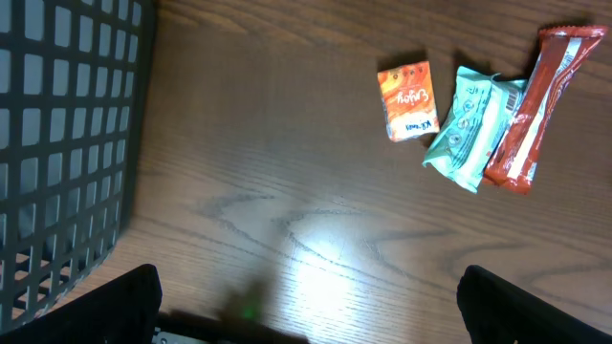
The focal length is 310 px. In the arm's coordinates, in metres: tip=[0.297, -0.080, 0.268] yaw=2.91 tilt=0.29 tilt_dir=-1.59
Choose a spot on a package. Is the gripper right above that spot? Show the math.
Package: pixel (488, 98)
Where the gripper would land: (322, 160)
Gap right in the image ≈ 0.171 m
Gap up in the image ≈ 0.072 m
Image right, in the arm's axes = (cos(yaw), sin(yaw)) = (cos(2.91), sin(2.91)) = (-0.973, 0.230)
Image up, in the arm's axes = (-sin(yaw), cos(yaw)) = (-0.230, -0.973)
Move = gap right × image right + gap up × image up = 0.171 × (-0.973, 0.230) + 0.072 × (-0.230, -0.973) = (-0.183, -0.031) m
Target = tip + move = (0.297, -0.080) + (-0.183, -0.031) = (0.114, -0.111) m
Distance to move = √((-0.183)² + (-0.031)²) = 0.186 m
Lined up (within 0.02 m)? 0.186 ≥ 0.02, so no
